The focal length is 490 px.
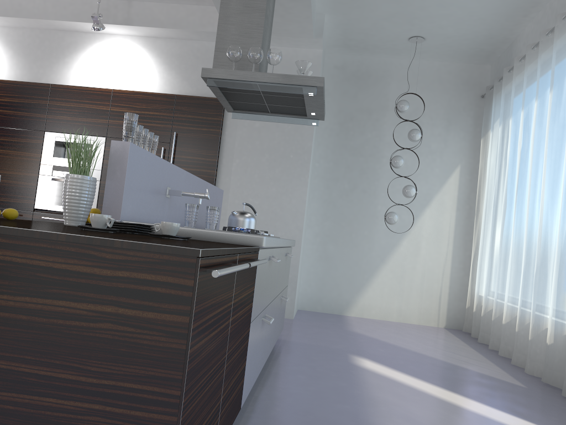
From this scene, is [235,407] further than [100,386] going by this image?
Yes

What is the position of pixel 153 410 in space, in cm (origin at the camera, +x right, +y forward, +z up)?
(-33, 125, -51)

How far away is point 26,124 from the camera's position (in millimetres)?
6072

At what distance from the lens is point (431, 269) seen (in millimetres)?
6410

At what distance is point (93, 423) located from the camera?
126 centimetres

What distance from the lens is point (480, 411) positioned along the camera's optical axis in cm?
297

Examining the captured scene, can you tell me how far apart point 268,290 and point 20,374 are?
5.81 feet

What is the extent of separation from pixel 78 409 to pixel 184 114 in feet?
16.3

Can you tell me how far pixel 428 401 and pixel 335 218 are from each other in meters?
3.68

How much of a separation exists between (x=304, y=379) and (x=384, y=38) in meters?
4.43

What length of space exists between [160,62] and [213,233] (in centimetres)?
430

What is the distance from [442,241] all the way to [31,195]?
206 inches

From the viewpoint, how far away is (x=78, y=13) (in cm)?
585

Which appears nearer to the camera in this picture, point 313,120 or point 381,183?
point 313,120

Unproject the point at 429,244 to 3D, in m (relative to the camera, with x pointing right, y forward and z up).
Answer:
(1.92, 6.43, -0.42)

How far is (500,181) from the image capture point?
5.42m

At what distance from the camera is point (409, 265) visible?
6442 mm

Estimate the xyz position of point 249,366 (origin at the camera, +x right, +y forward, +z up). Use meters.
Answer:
(-0.17, 2.45, -0.77)

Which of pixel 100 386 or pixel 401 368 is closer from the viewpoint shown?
pixel 100 386

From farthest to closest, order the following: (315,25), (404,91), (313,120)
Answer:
(404,91), (315,25), (313,120)

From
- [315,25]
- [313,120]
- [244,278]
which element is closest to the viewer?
[244,278]

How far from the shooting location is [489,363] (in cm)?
441

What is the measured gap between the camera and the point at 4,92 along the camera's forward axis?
613cm
